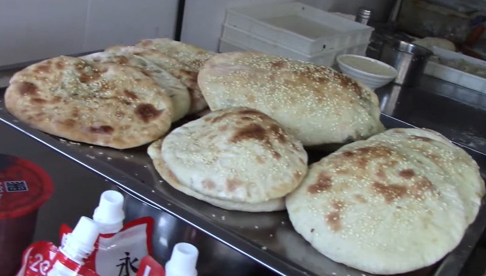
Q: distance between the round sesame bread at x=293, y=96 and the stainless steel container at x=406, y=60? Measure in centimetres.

About 69 cm.

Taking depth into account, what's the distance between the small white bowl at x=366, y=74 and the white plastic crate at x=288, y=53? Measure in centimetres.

About 16 cm.

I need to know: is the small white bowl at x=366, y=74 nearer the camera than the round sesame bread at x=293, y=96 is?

Nope.

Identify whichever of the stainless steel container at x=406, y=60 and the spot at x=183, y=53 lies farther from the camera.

The stainless steel container at x=406, y=60.

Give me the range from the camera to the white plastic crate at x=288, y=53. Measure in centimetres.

About 143 cm.

